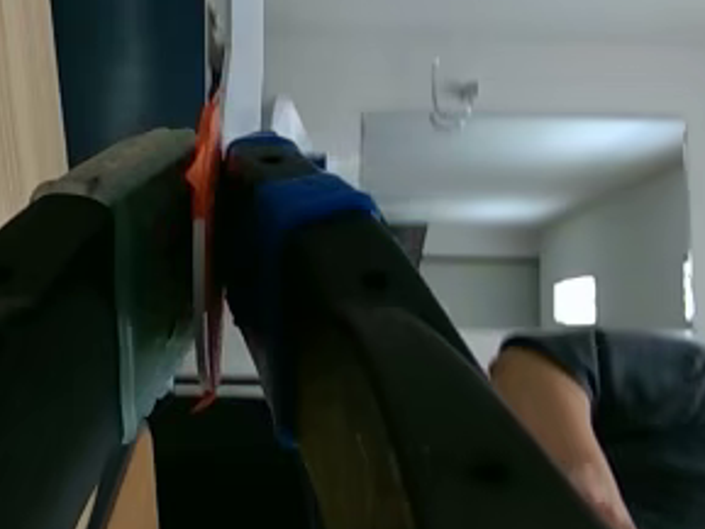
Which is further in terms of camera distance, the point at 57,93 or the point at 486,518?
the point at 57,93

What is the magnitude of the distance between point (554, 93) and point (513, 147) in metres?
0.244

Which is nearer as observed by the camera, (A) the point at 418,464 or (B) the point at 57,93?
(A) the point at 418,464

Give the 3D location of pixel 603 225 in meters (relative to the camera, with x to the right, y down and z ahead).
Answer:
(0.887, -0.143, 3.432)

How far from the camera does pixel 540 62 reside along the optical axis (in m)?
2.927

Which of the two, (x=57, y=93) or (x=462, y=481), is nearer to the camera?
(x=462, y=481)

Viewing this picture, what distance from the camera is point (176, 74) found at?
0.647 m

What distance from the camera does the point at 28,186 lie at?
51.9cm

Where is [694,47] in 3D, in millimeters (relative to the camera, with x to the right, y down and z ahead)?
(1040, -662, 2893)

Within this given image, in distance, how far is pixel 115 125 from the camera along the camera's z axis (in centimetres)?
62.4

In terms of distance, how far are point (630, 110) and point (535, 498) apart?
9.824 feet

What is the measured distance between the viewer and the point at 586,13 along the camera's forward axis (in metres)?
2.651

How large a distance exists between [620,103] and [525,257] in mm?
806

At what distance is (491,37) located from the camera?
2.903 metres

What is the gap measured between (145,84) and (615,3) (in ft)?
7.251

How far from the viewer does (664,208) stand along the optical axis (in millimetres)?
2999

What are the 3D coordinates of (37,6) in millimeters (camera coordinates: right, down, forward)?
(-175, -143, 510)

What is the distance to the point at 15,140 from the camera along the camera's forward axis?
19.33 inches

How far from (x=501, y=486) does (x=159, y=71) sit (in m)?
0.603

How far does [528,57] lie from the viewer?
2.928 m

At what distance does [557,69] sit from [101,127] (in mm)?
2492
